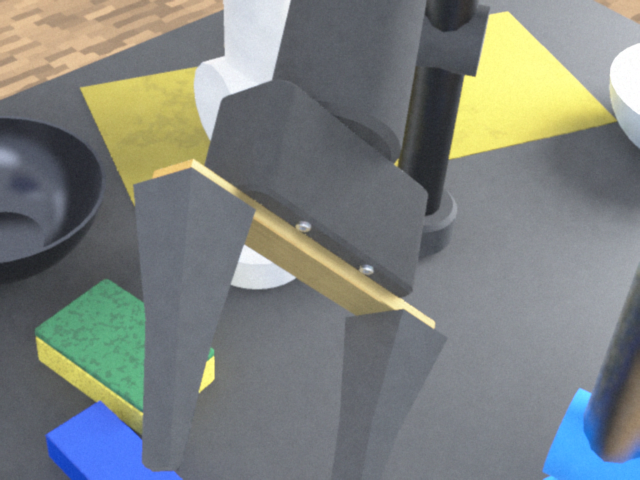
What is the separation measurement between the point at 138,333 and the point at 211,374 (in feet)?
0.196

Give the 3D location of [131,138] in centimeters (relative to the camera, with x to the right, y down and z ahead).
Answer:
(-17.1, -9.2, 99.8)

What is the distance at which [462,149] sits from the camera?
3.347 ft

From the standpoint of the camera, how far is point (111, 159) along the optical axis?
0.976m

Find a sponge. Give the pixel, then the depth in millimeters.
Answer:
[103,349], 770 millimeters

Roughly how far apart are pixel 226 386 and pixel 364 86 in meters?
0.451

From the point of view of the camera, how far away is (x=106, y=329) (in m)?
0.784

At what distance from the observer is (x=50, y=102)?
103.1cm

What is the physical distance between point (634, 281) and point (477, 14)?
291mm

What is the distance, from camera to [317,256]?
14.57 inches

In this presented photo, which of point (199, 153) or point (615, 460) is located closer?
point (615, 460)

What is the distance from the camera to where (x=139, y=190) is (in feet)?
1.119

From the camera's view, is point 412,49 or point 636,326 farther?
point 636,326

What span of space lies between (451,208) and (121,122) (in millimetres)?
321

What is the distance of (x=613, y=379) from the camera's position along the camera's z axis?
586 millimetres

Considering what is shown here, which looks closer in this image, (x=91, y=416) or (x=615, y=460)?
(x=615, y=460)

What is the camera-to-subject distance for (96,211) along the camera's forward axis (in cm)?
83.3

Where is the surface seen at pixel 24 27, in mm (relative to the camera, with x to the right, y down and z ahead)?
(-757, -544, 2825)
